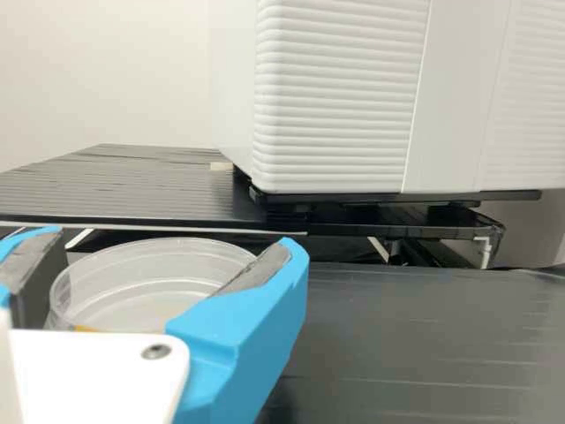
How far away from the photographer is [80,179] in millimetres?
558

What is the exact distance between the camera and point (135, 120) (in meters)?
0.935

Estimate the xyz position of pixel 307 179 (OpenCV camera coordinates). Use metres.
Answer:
(0.020, -0.025, 0.306)

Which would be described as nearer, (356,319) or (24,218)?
(356,319)

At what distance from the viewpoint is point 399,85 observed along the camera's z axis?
295 mm

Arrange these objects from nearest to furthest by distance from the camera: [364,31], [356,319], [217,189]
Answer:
[356,319]
[364,31]
[217,189]

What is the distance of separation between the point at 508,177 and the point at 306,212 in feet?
0.592

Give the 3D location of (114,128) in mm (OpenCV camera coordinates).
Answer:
(-393, -195, 937)

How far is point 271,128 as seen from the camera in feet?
0.946

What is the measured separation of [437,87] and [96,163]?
1.927 feet

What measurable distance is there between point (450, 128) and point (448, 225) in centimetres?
10.6

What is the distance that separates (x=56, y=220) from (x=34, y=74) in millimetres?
681

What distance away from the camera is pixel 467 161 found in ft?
1.083

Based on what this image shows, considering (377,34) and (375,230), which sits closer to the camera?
(377,34)

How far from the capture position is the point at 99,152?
2.696 ft

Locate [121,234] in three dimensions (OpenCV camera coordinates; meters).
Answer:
(-0.164, 0.023, 0.407)

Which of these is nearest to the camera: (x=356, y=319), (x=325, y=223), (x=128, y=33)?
(x=356, y=319)

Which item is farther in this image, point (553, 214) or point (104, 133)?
point (104, 133)

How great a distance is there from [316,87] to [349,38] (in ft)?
0.129

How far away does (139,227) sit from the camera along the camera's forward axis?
39.5cm

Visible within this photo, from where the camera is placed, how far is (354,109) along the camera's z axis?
295 mm

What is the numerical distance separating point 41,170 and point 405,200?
54.4cm

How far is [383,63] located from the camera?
0.942 feet
